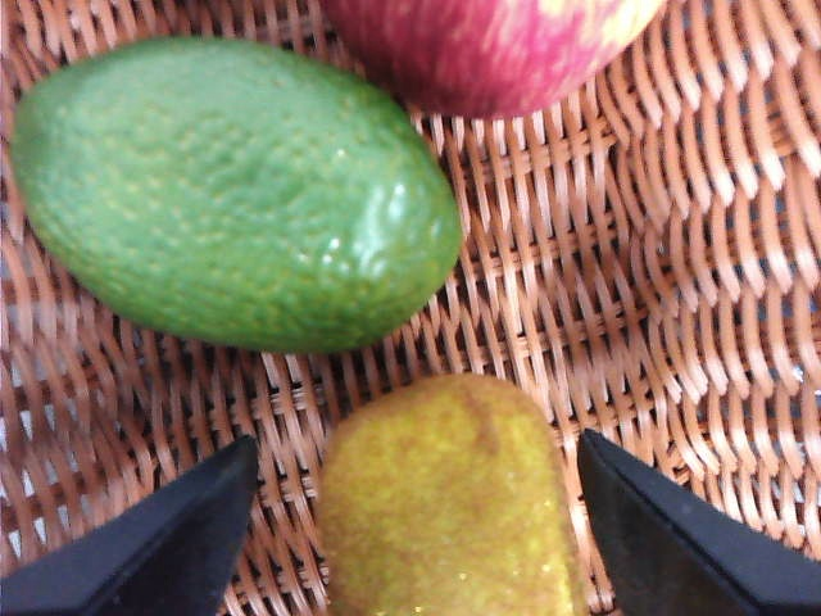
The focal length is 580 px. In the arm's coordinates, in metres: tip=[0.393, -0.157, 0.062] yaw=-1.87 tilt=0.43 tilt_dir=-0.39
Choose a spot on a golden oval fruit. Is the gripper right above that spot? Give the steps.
Golden oval fruit: at (443, 501)
Where the gripper would land: (424, 448)
Gap right in the image ≈ 0.003 m
Gap up in the image ≈ -0.005 m
Image right, in the arm's axes = (cos(yaw), sin(yaw)) = (cos(-1.87), sin(-1.87)) = (-0.295, -0.956)
Image up, in the arm's axes = (-sin(yaw), cos(yaw)) = (0.956, -0.295)
Move = gap right · image right + gap up · image up = 0.003 · (-0.295, -0.956) + (-0.005) · (0.956, -0.295) = (-0.006, -0.001) m
Target = tip + move = (0.393, -0.157) + (-0.006, -0.001) = (0.387, -0.158) m
Distance to move = √((-0.006)² + (-0.001)²) = 0.006 m
Lined up (within 0.02 m)? 0.006 < 0.02, so yes
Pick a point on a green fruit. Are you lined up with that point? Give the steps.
Green fruit: at (236, 193)
Where the gripper would land: (424, 448)
Gap right in the image ≈ -0.031 m
Gap up in the image ≈ 0.046 m
Image right, in the arm's axes = (cos(yaw), sin(yaw)) = (cos(-1.87), sin(-1.87)) = (-0.295, -0.956)
Image up, in the arm's axes = (-sin(yaw), cos(yaw)) = (0.956, -0.295)
Move = gap right · image right + gap up · image up = -0.031 · (-0.295, -0.956) + 0.046 · (0.956, -0.295) = (0.053, 0.016) m
Target = tip + move = (0.393, -0.157) + (0.053, 0.016) = (0.446, -0.141) m
Distance to move = √(0.053² + 0.016²) = 0.055 m
Lined up (within 0.02 m)? 0.055 ≥ 0.02, so no
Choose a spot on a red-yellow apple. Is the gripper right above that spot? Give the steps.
Red-yellow apple: at (488, 45)
Where the gripper would land: (424, 448)
Gap right in the image ≈ 0.010 m
Gap up in the image ≈ 0.070 m
Image right, in the arm's axes = (cos(yaw), sin(yaw)) = (cos(-1.87), sin(-1.87)) = (-0.295, -0.956)
Image up, in the arm's axes = (-sin(yaw), cos(yaw)) = (0.956, -0.295)
Move = gap right · image right + gap up · image up = 0.010 · (-0.295, -0.956) + 0.070 · (0.956, -0.295) = (0.064, -0.030) m
Target = tip + move = (0.393, -0.157) + (0.064, -0.030) = (0.457, -0.187) m
Distance to move = √(0.064² + (-0.030)²) = 0.071 m
Lined up (within 0.02 m)? 0.071 ≥ 0.02, so no
